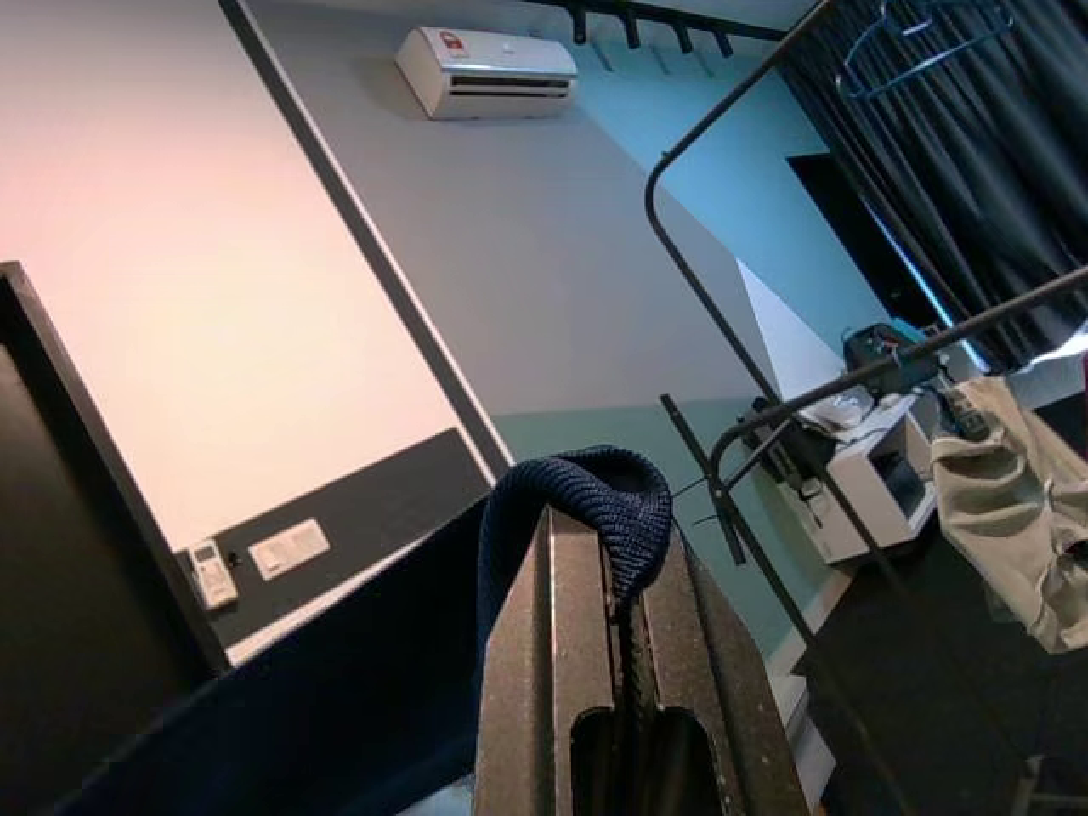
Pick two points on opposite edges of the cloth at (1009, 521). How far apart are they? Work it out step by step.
Actual size ≈ 26.4 cm
Opposite edges: (1009, 388), (1009, 606)
Size in the image = 606 − 388 = 218 px
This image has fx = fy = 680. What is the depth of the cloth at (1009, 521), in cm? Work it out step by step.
Depth = focal length × actual size / size in the image = 680 × 26.4 / 218 = 82.3 cm
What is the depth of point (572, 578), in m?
0.081
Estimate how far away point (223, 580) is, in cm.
132.8
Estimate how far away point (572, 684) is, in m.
0.071
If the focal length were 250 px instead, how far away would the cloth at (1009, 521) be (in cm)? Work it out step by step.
Depth = focal length × actual size / size in the image = 250 × 26.4 / 218 = 30.3 cm
